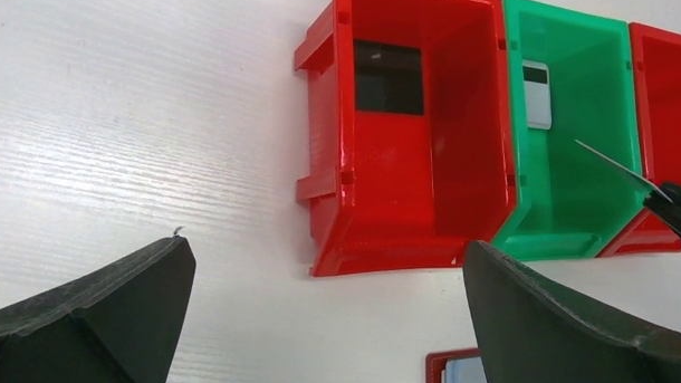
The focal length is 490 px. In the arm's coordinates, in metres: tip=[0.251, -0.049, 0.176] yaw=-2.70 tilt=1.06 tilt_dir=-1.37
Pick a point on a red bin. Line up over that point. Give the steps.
Red bin: pixel (405, 191)
Going straight down, the gripper lands at: (231, 251)
Offset right in the image ≈ 0.128 m
Offset up in the image ≈ 0.046 m
Image right, in the arm's axes = (cos(yaw), sin(yaw)) = (cos(-2.70), sin(-2.70)) = (-0.904, -0.427)
Image up, in the arm's axes = (-sin(yaw), cos(yaw)) = (0.427, -0.904)
Move = offset right × image right + offset up × image up = 0.128 × (-0.904, -0.427) + 0.046 × (0.427, -0.904) = (-0.096, -0.096) m
Target = tip + move = (0.251, -0.049) + (-0.096, -0.096) = (0.155, -0.145) m
Distance to move = √((-0.096)² + (-0.096)²) = 0.136 m
Lined up already (within 0.02 m)? 0.136 ≥ 0.02, so no
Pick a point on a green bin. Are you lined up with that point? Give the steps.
Green bin: pixel (569, 46)
Going straight down, the gripper lands at: (231, 251)
Offset right in the image ≈ 0.250 m
Offset up in the image ≈ 0.161 m
Image right, in the arm's axes = (cos(yaw), sin(yaw)) = (cos(-2.70), sin(-2.70)) = (-0.904, -0.427)
Image up, in the arm's axes = (-sin(yaw), cos(yaw)) = (0.427, -0.904)
Move = offset right × image right + offset up × image up = 0.250 × (-0.904, -0.427) + 0.161 × (0.427, -0.904) = (-0.157, -0.252) m
Target = tip + move = (0.251, -0.049) + (-0.157, -0.252) = (0.094, -0.301) m
Distance to move = √((-0.157)² + (-0.252)²) = 0.297 m
Lined up (within 0.02 m)? 0.297 ≥ 0.02, so no
